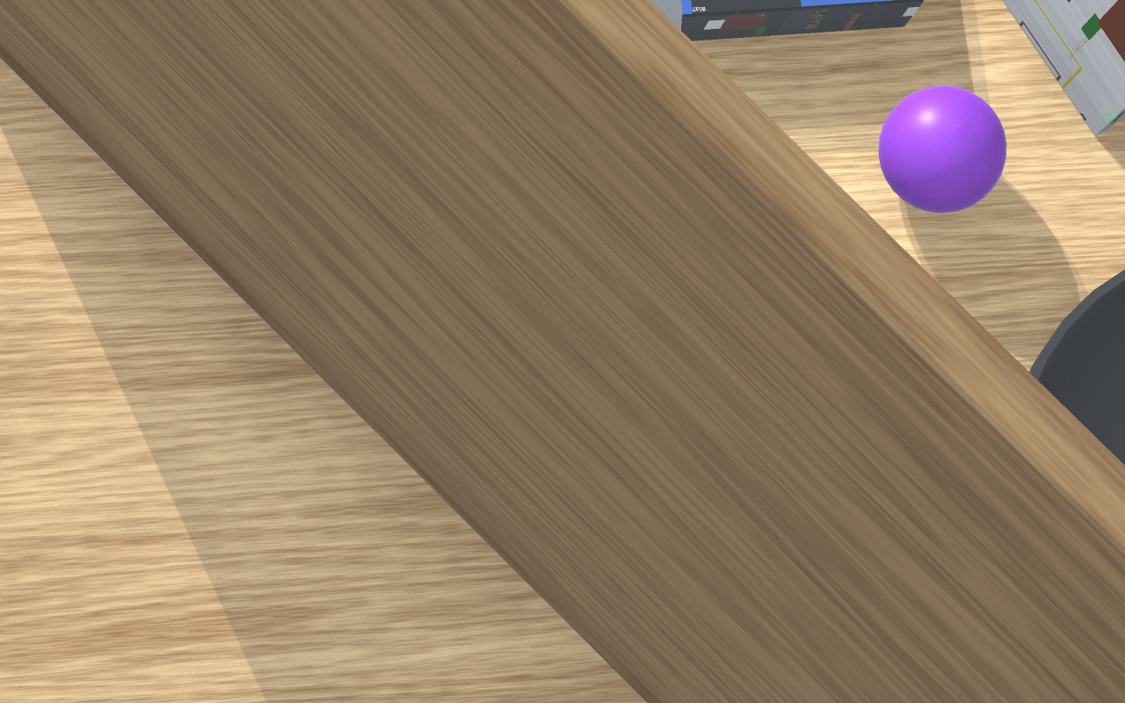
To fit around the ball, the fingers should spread 4.2 cm.
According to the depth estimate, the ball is 110.7 cm from the camera.
